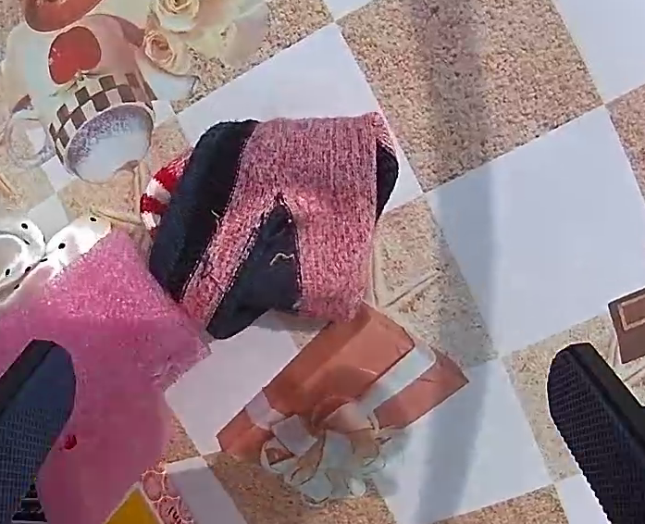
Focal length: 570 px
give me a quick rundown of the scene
A bundled pink and navy knit item sits on a checkered surface printed with a cup, roses and a gift box. A pink foamy sheet is on the left, along with something white with black dots and a bit of red and white stripes. Two dark gripper fingers show at the left and right edges.
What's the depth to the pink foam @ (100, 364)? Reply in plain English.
Close to 14.6 centimeters.
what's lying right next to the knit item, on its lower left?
A bright pink sheet with a foamy or bubbly texture is next to it.
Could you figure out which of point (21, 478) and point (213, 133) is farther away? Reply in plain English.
point (213, 133)
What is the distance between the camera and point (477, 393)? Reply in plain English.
I'd estimate 19.5 centimeters.
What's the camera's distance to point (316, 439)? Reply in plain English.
21.6 centimeters.
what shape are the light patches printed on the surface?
They are squares, set at an angle to the camera.
